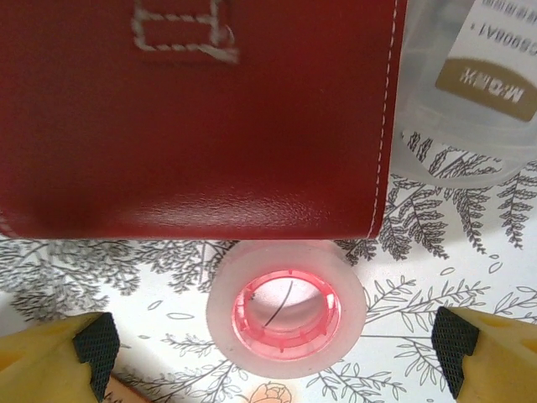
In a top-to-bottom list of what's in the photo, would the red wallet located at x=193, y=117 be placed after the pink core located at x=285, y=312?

no

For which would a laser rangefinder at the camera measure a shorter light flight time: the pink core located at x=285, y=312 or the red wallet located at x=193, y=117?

the red wallet

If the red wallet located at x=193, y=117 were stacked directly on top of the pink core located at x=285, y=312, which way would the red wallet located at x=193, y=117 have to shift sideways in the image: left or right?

right

